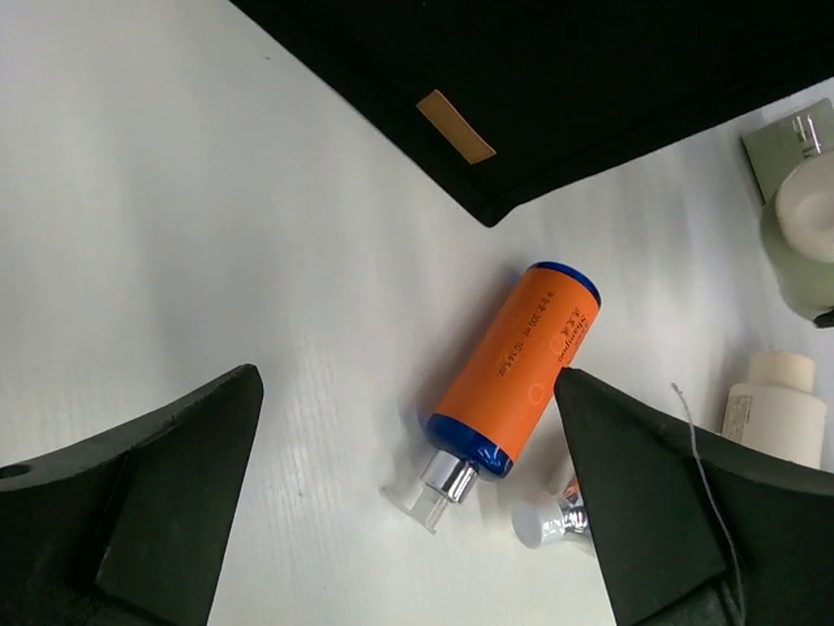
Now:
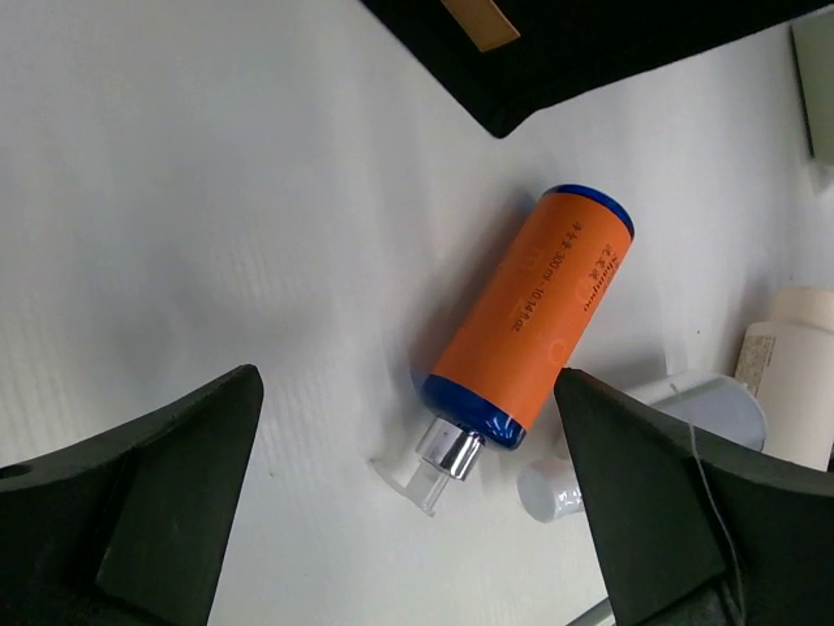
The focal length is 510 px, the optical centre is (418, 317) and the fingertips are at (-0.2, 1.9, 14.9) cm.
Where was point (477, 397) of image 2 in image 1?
[471, 430]
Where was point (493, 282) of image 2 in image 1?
[484, 339]
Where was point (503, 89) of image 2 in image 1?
[491, 189]
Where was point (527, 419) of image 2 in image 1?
[513, 449]
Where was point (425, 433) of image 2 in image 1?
[428, 464]
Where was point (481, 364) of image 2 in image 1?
[474, 402]
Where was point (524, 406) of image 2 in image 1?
[510, 438]
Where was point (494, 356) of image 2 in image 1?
[484, 397]
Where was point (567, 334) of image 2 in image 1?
[544, 379]
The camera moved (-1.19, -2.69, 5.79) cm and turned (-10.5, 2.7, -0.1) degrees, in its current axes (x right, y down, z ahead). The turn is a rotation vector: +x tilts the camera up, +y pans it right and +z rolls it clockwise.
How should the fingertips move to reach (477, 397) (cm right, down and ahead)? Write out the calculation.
Match in image 1: (471, 430)
Lens distortion: small
With the camera's turn undone = (471, 430) rotated by (10.5, -2.7, 0.1) degrees = (446, 335)
Parallax in y = 335 − 397 = -62 px
Pixels from centre = 335 − 317 = 18 px
Depth = (focal length × move down − pixels from centre × move ahead) / parallax = (510 × (-2.69) − 18 × 5.79) / (-62) = (-1371.9 − 104.22) / (-62) = -1476.12 / (-62) = 23.8 cm
Right of the camera = (x − centre x) × depth / focal length = (477 − 418) × 23.8 / 510 = 2.8 cm
Down from the camera = (y − centre y) × depth / focal length = (397 − 317) × 23.8 / 510 = 3.7 cm
Offset = (right, down, depth) − fingertips = (2.8, 3.7, 23.8) − (-0.2, 1.9, 14.9) = (3.0, 1.8, 8.9) cm
Between the fingers? no
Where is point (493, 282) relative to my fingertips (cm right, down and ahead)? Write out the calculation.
Match in image 1: (484, 339)
Lens distortion: small
With the camera's turn undone = (484, 339) rotated by (10.5, -2.7, 0.1) degrees = (460, 245)
Parallax in y = 245 − 282 = -37 px
Pixels from centre = 245 − 317 = -72 px
Depth = (focal length × move down − pixels from centre × move ahead) / parallax = (510 × (-2.69) − (-72) × 5.79) / (-37) = (-1371.9 − (-416.88)) / (-37) = -955.02 / (-37) = 25.8 cm
Right of the camera = (x − centre x) × depth / focal length = (493 − 418) × 25.8 / 510 = 3.8 cm
Down from the camera = (y − centre y) × depth / focal length = (282 − 317) × 25.8 / 510 = -1.8 cm
Offset = (right, down, depth) − fingertips = (3.8, -1.8, 25.8) − (-0.2, 1.9, 14.9) = (4.0, -3.7, 10.9) cm
Between the fingers? no
